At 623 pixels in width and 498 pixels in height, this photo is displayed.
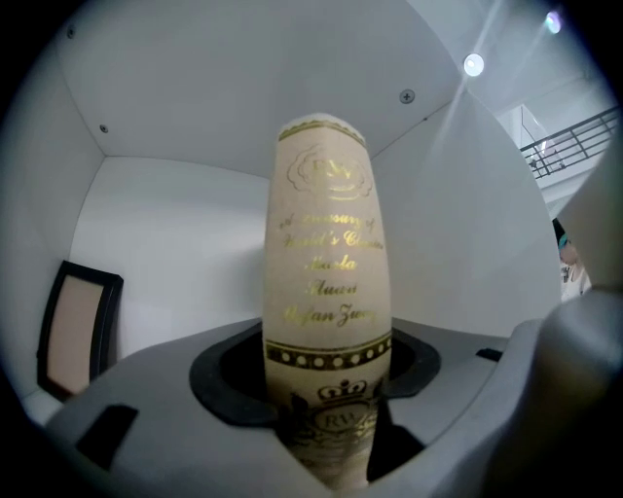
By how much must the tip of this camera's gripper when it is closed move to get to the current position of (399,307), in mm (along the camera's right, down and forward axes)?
(71, 3, 9)

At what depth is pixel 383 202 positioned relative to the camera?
150 millimetres

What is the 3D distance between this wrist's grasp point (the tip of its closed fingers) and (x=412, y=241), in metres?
0.100

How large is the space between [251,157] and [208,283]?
0.539 ft

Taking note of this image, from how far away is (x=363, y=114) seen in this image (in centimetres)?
11.0

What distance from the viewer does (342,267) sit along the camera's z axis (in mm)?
68

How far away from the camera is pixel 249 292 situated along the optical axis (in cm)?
16.1

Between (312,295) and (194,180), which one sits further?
(194,180)

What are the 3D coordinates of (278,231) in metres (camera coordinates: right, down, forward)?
(-0.018, -0.008, 0.077)

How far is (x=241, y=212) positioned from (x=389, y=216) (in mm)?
174

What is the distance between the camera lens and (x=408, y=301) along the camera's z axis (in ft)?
0.369

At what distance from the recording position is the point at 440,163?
0.095m

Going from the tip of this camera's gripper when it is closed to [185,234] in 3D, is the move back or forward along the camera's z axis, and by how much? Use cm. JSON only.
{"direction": "forward", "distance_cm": 2.5}

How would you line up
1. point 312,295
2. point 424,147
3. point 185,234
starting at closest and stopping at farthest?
1. point 312,295
2. point 424,147
3. point 185,234

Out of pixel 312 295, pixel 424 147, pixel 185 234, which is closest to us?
pixel 312 295

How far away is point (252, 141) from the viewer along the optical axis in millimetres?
143

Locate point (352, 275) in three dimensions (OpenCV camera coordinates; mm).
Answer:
(19, 14, 68)

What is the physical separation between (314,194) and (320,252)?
0.031 meters

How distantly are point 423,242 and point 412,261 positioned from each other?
1.9cm

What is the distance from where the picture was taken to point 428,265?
0.337 feet

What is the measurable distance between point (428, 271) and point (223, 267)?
203 millimetres

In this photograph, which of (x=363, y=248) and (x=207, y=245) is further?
(x=207, y=245)

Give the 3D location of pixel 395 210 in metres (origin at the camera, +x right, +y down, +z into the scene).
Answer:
(0.083, -0.037, 0.135)

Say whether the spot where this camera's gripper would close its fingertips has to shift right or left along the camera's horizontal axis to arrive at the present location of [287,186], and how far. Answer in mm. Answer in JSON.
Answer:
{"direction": "left", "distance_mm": 23}

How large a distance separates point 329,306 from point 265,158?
7.57 inches

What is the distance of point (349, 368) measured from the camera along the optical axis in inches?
2.26

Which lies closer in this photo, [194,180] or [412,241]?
[412,241]
